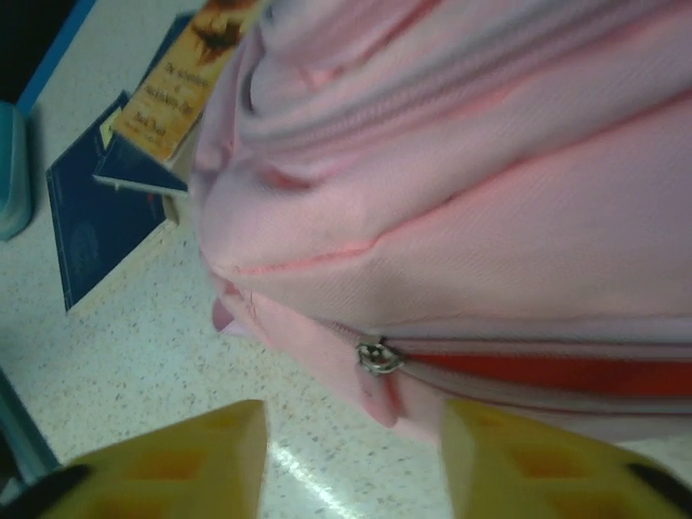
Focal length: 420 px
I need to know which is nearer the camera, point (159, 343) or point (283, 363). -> point (283, 363)
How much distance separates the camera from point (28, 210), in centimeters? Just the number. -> 44.0
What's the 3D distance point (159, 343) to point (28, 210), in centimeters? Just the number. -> 26.3
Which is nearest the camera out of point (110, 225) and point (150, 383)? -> point (150, 383)
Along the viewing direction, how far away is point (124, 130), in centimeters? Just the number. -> 34.6
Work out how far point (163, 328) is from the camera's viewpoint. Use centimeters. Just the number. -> 31.2
